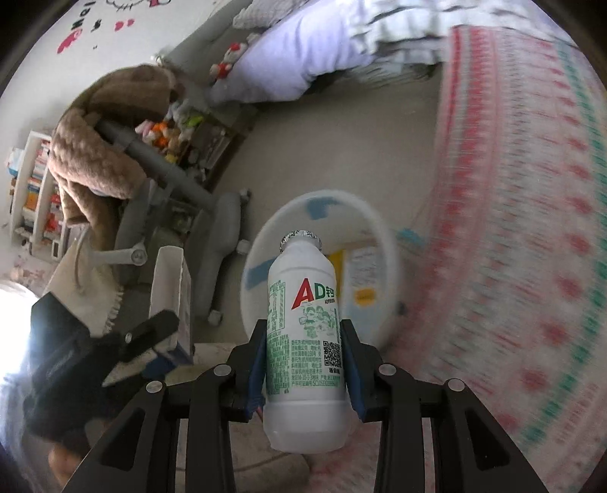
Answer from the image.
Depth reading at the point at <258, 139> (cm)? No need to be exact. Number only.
115
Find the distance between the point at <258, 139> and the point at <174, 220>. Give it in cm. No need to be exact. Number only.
73
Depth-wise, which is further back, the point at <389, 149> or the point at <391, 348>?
point at <389, 149>
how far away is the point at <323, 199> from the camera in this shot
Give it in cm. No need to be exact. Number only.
22
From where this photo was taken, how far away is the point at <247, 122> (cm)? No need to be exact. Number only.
128
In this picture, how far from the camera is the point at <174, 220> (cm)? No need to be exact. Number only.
132
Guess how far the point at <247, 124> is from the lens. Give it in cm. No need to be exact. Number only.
129
